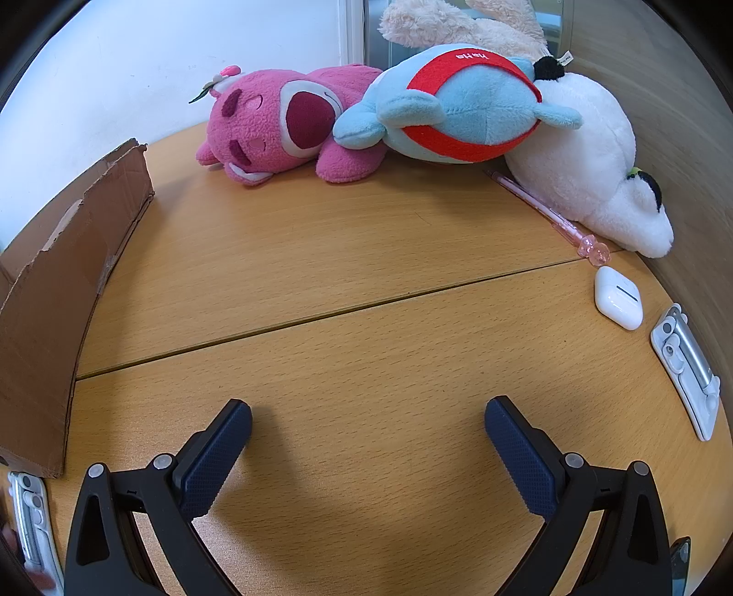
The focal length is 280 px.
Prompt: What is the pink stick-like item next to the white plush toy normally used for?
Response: Writing

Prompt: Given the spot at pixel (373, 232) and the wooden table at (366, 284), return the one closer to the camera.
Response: the wooden table at (366, 284)

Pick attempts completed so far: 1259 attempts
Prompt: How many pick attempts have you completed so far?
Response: 1259 attempts

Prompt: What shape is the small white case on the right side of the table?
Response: It is a rectangle with rounded corners.

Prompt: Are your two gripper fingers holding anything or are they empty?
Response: They are empty and spread apart.

